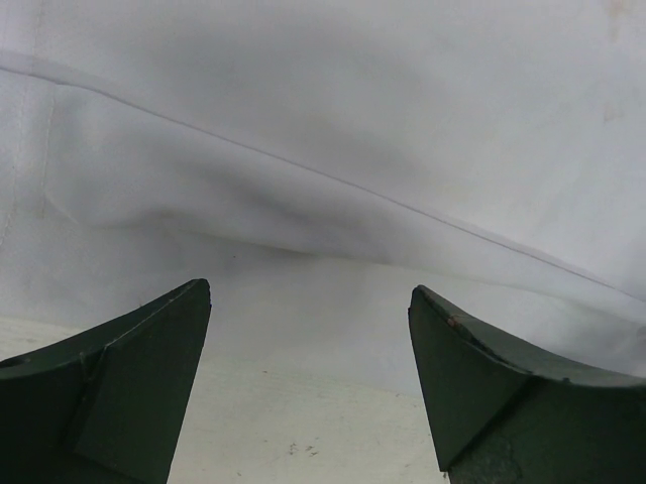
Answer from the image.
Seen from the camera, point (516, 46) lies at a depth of 15.2 centimetres.
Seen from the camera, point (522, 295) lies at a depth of 22.5 centimetres.
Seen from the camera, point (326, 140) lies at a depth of 15.1 centimetres.
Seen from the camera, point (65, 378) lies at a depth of 6.7 centimetres.
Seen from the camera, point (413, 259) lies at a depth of 19.1 centimetres.
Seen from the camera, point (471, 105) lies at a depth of 15.9 centimetres.
